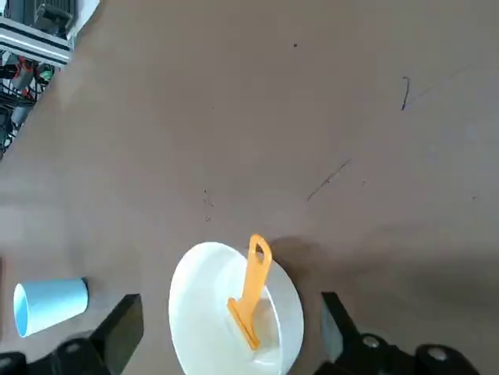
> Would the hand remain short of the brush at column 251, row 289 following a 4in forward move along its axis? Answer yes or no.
No
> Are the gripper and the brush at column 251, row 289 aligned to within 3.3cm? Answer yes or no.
Yes
